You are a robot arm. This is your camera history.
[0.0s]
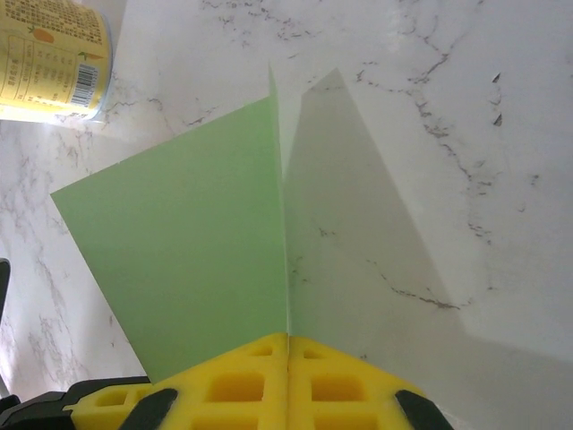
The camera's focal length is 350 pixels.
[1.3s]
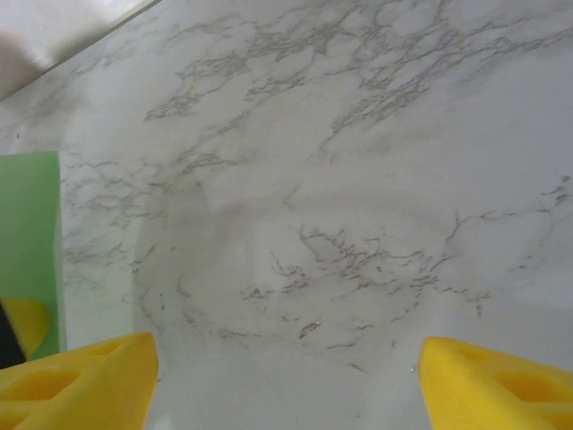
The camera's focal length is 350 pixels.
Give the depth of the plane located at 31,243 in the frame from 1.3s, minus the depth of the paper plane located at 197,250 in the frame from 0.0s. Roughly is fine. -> 9cm
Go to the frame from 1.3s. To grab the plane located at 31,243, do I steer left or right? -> left
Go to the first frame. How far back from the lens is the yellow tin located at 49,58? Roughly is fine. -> 20cm
